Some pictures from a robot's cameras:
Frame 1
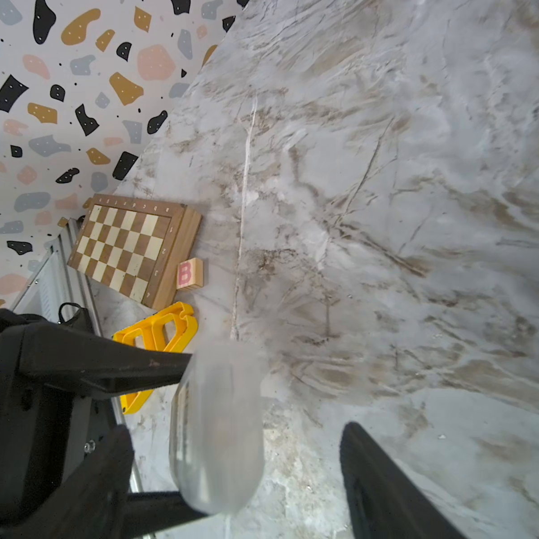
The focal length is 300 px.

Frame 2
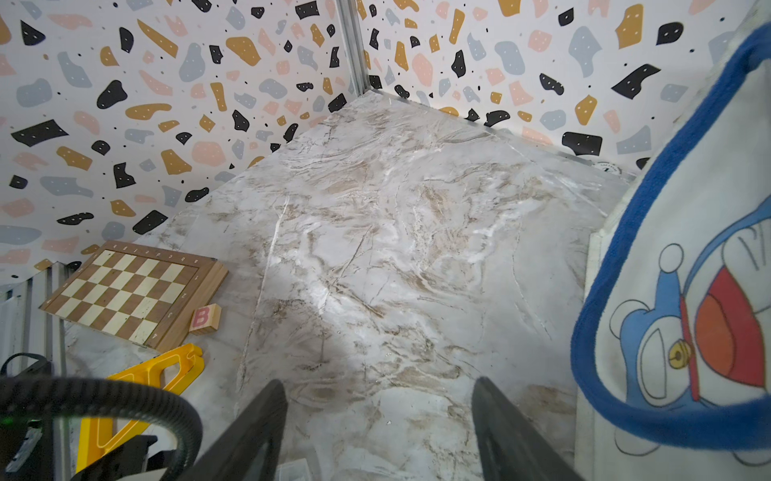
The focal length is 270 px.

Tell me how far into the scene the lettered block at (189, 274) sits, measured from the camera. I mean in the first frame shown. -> 343 mm
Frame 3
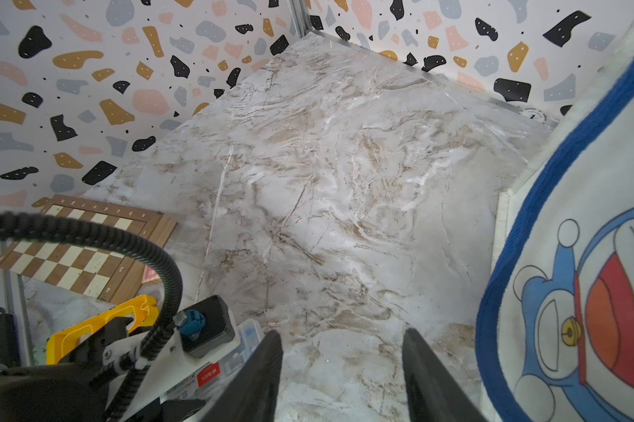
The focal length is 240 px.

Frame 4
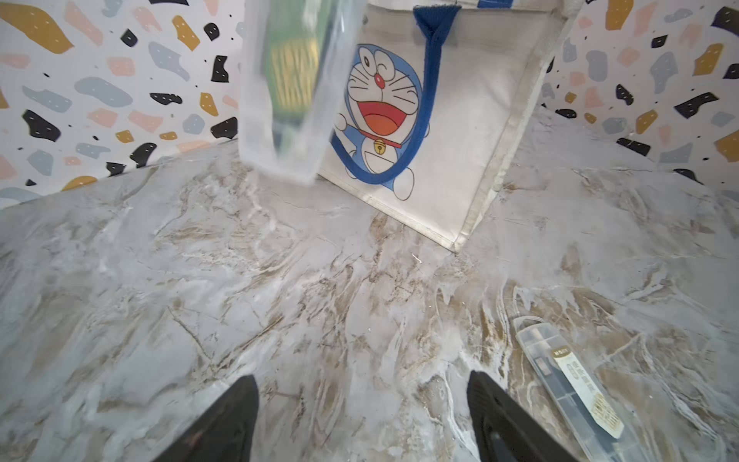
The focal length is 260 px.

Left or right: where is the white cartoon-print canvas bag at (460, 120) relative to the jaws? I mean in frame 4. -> Right
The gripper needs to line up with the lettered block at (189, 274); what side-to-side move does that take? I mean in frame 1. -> 57 mm left
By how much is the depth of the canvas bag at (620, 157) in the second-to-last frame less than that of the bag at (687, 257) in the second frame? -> 51 mm
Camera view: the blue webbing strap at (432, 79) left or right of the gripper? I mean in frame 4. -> Right
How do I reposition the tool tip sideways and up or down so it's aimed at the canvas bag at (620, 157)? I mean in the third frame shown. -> 152 mm right; 49 mm up
